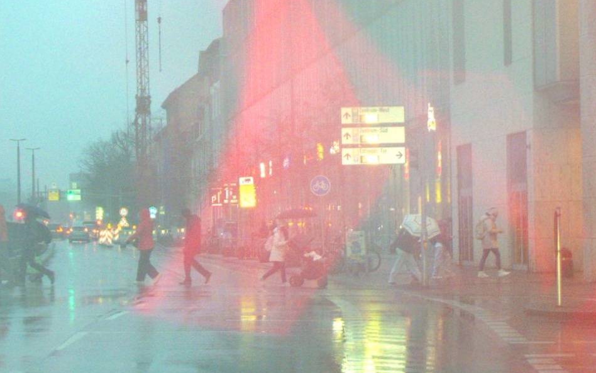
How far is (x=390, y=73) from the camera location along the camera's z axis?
59.9m

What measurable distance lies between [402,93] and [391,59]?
3.16 ft

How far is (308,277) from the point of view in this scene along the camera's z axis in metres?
60.0

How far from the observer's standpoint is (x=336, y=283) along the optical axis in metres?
60.1

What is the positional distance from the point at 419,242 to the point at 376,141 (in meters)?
9.51

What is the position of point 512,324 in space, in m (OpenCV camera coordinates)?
(5.92, 3.80, 59.77)

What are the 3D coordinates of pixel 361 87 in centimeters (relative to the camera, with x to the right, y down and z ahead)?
(192, -297, 6565)

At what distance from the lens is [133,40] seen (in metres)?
59.6

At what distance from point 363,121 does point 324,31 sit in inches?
106

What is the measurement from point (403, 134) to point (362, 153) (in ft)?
4.18

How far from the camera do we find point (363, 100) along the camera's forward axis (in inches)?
2569

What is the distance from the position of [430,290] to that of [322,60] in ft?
23.1

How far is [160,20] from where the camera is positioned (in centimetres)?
5968

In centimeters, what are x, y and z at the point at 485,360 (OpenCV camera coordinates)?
(516, 476, 5972)

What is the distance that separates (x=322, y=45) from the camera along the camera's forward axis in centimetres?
5995

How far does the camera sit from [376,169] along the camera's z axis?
2363 inches

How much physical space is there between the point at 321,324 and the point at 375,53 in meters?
7.59

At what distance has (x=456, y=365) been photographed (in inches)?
2355
